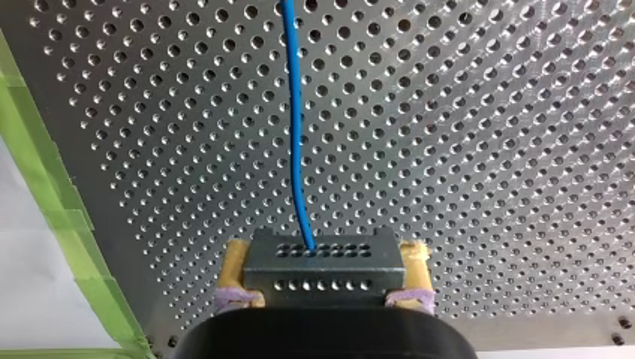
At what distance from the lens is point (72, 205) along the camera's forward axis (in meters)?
0.41

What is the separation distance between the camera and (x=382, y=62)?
1.042 feet

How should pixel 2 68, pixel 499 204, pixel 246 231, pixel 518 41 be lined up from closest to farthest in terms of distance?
pixel 518 41, pixel 2 68, pixel 499 204, pixel 246 231

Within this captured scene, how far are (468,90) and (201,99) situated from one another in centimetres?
19.7

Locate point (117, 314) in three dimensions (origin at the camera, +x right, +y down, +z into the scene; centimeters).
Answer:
(-22.4, 13.6, 50.2)

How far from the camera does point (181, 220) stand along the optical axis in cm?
41.4

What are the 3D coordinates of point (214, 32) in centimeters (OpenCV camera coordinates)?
(-7.2, -11.0, 31.1)

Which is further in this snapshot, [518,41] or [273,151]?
[273,151]

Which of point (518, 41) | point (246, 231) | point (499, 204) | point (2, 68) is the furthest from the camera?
point (246, 231)

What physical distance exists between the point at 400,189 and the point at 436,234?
0.06 meters

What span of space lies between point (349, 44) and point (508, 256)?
0.834 feet

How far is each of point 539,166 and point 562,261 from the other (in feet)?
0.39

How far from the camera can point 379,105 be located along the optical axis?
0.34 m

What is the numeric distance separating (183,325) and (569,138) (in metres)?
0.43

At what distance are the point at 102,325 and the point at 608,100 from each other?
1.768 feet

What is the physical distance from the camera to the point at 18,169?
1.270 feet

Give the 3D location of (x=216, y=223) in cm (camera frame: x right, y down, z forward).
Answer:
(-9.5, 2.9, 41.5)

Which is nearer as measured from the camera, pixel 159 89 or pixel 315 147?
pixel 159 89

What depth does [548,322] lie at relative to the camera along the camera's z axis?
482 millimetres

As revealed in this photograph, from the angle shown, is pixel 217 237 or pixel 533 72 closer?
pixel 533 72

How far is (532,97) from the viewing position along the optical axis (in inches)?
12.98

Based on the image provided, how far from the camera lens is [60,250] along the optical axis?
445mm

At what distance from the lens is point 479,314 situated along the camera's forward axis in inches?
18.85
